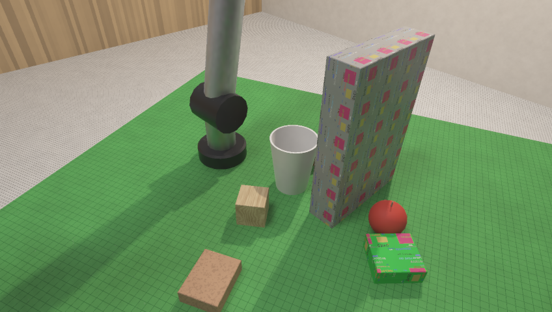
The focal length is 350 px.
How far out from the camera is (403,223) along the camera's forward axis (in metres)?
0.55

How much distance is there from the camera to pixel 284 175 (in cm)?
62.6

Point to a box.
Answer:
[394,259]

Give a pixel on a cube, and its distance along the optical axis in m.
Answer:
(252,206), 0.568 m

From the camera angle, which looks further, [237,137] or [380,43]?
[237,137]

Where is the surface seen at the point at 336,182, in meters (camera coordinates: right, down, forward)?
(0.093, 0.040, 0.536)

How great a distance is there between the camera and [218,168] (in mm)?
708

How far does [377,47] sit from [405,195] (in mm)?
312

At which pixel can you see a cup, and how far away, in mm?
(293, 163), 599 mm

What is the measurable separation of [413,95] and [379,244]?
0.25m

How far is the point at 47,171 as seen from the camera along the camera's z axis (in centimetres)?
179.4

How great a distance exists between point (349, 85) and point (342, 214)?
0.25m

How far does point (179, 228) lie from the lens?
1.937ft

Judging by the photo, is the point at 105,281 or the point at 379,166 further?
the point at 379,166

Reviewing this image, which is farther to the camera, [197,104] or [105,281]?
[197,104]

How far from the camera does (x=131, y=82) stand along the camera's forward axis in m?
2.60

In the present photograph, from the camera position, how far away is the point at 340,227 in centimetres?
59.8

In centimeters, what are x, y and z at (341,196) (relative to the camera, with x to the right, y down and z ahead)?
(10.5, 6.5, 55.9)

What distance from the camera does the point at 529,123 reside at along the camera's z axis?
225.4 centimetres

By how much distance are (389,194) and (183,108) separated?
549 millimetres
